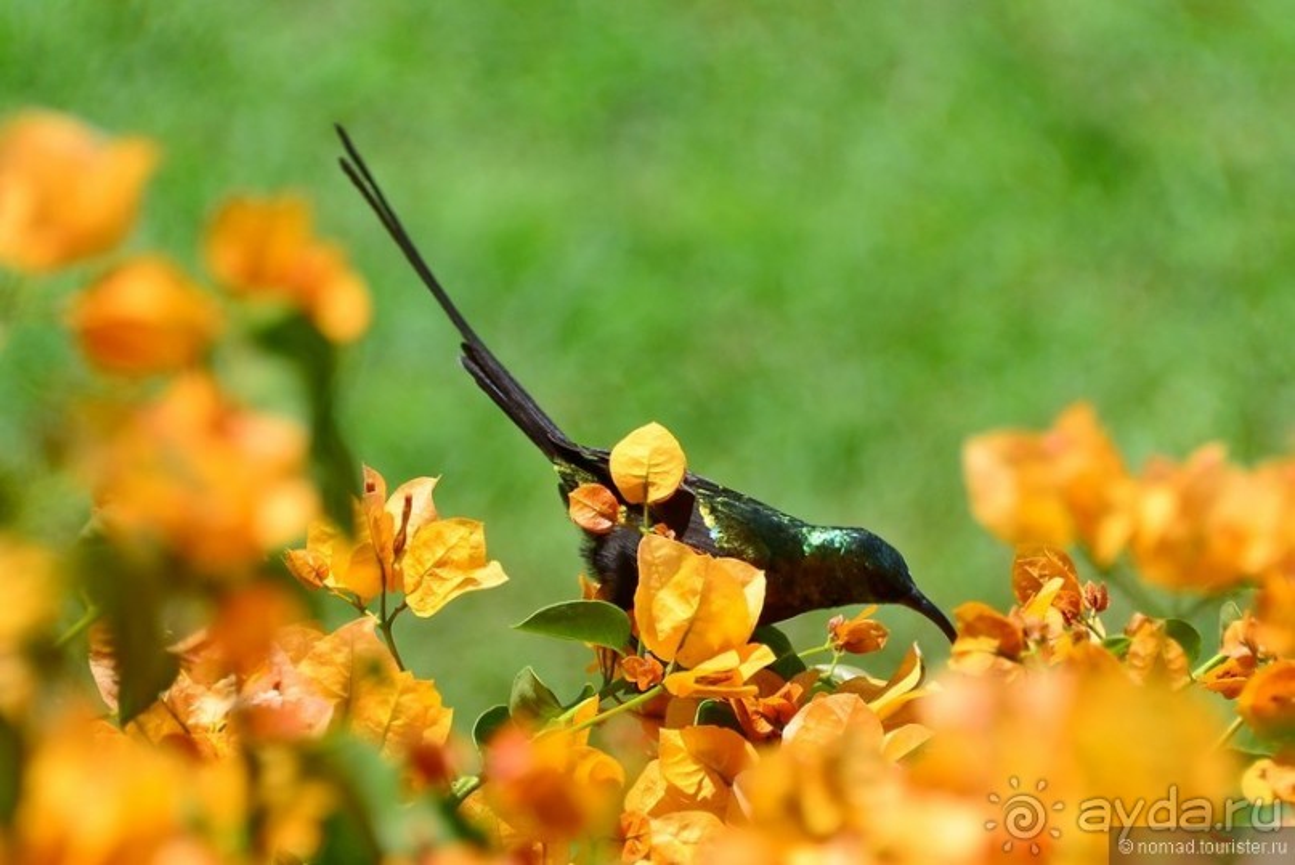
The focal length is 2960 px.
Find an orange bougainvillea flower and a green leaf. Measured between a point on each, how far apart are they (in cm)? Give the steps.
Orange bougainvillea flower: pixel (202, 477), depth: about 64.9 cm
Green leaf: pixel (321, 408), depth: about 68.6 cm
Offset in the image plane: about 2.7 cm
Depth offset = 68.6 - 64.9 = 3.7 cm
Straight-line distance = sqrt(offset in the image plane^2 + depth offset^2) = sqrt(2.7^2 + 3.7^2) = 4.6 cm
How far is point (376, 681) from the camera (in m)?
0.825
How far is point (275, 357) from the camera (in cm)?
67.7
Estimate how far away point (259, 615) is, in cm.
66.1
